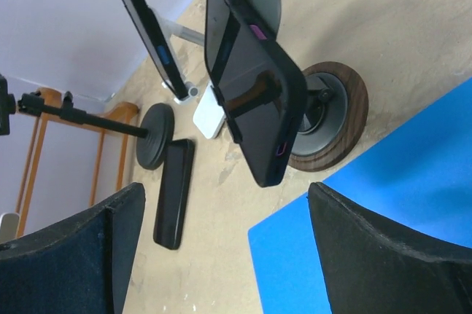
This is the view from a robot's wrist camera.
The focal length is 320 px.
Question: From the wrist camera's view, which side of the phone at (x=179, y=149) faces toward the gripper: right or left? Return JSON.
Answer: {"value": "right"}

Question: Where would you grab the stand at (x=154, y=132), its left or right side, to pull it in toward the middle of the image? Return JSON.
Answer: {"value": "right"}

